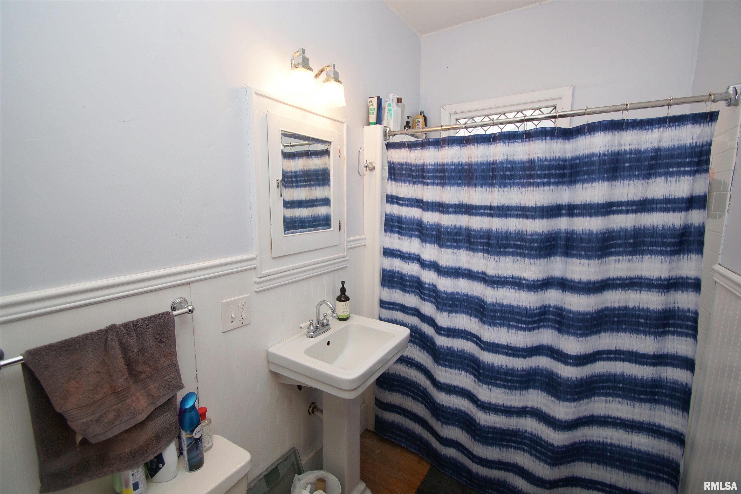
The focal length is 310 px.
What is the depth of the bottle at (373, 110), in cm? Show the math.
Opposite edges: (374, 96), (374, 124)
Real size ~ 15.9 cm
Size in the image = 124 - 96 = 28 px
Distance = focal length * real size / size in the image = 310 * 15.9 / 28 = 176.0 cm
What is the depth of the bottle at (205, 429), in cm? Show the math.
Opposite edges: (202, 406), (208, 450)
Real size ~ 14.3 cm
Size in the image = sqrt((208 - 202)**2 + (450 - 406)**2) = 44 px
Distance = focal length * real size / size in the image = 310 * 14.3 / 44 = 100.8 cm
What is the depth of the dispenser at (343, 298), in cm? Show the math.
Opposite edges: (342, 281), (343, 321)
Real size ~ 21.0 cm
Size in the image = sqrt((343 - 342)**2 + (321 - 281)**2) = 40 px
Distance = focal length * real size / size in the image = 310 * 21.0 / 40 = 162.8 cm
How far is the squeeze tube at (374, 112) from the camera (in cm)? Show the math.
Opposite edges: (374, 96), (373, 124)
Real size ~ 15.9 cm
Size in the image = sqrt((374 - 373)**2 + (124 - 96)**2) = 28 px
Distance = focal length * real size / size in the image = 310 * 15.9 / 28 = 176.0 cm
